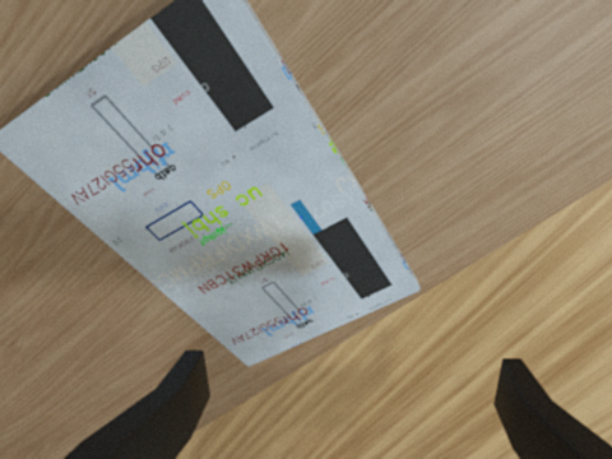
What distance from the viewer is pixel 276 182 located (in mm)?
184

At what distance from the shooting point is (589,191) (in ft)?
0.638

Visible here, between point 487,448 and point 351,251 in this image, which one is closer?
point 351,251

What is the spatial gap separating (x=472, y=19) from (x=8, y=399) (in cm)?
36.7

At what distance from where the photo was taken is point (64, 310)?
0.243 metres

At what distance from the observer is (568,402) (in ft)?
0.988

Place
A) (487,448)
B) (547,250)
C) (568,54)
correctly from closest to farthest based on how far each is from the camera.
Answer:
(568,54) → (547,250) → (487,448)

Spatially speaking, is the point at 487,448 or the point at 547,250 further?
the point at 487,448

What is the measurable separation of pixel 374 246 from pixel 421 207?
0.107 feet

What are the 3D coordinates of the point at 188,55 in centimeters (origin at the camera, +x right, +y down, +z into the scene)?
(-4.5, -6.7, 15.5)

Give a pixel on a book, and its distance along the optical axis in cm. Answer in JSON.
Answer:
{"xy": [214, 180], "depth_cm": 18.4}

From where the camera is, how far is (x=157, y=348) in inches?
10.30

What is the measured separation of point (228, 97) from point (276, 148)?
0.028 meters

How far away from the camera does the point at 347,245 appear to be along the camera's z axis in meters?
0.204

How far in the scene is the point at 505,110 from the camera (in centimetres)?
17.2

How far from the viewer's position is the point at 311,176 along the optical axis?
182mm

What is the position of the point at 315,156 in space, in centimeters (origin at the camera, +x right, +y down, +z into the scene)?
(0.5, -3.3, 17.6)

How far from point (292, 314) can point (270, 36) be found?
0.147 m
